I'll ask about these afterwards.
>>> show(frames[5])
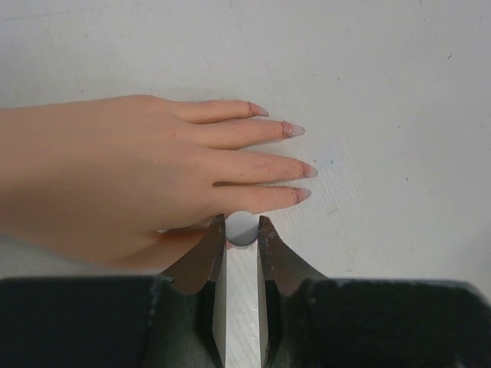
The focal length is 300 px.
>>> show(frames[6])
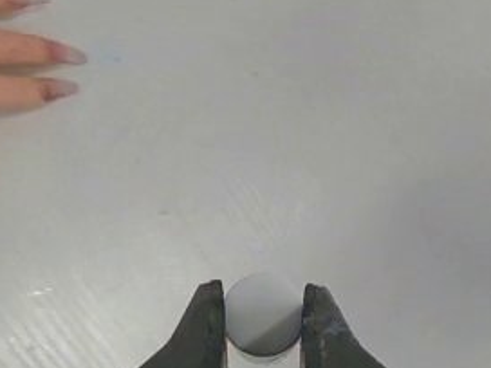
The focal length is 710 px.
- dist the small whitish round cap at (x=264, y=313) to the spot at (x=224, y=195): 0.222 meters
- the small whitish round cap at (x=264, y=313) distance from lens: 0.129 meters
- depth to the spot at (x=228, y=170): 0.356 meters
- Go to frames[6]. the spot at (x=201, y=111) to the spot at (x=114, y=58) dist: 0.049 meters
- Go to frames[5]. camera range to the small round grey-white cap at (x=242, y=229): 0.129 meters
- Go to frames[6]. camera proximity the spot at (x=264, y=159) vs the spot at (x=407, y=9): the spot at (x=264, y=159)
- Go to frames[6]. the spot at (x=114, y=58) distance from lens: 0.347 meters
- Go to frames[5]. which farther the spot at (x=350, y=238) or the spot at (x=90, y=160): the spot at (x=350, y=238)
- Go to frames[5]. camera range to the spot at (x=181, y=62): 0.191 meters
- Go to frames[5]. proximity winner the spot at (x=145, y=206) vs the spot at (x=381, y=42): the spot at (x=145, y=206)
